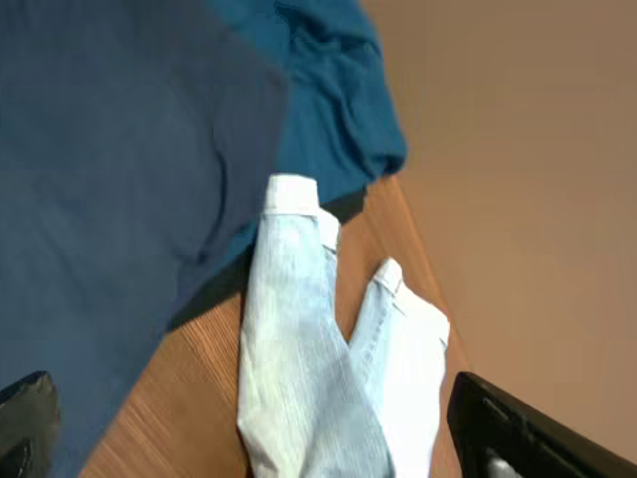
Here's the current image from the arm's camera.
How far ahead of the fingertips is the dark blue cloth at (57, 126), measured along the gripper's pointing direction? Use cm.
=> about 17.9 cm
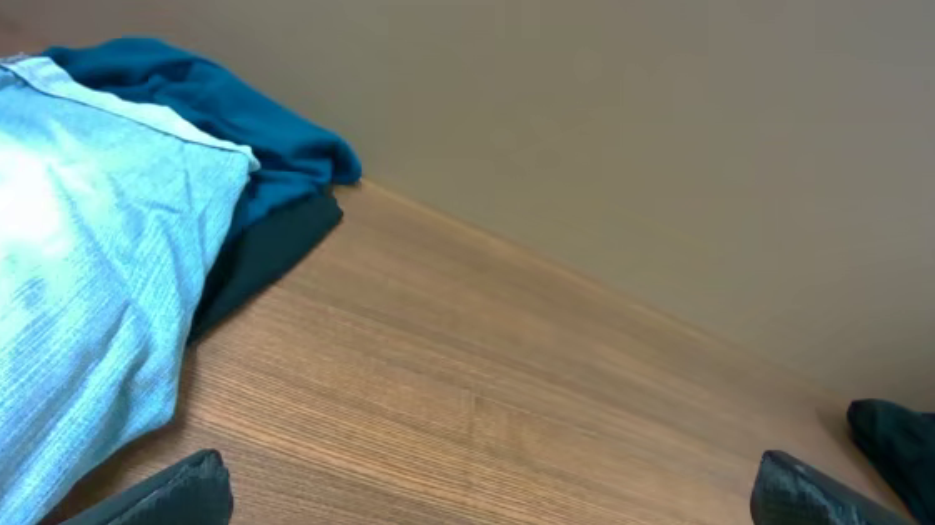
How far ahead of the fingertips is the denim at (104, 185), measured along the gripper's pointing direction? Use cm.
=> about 23.0 cm
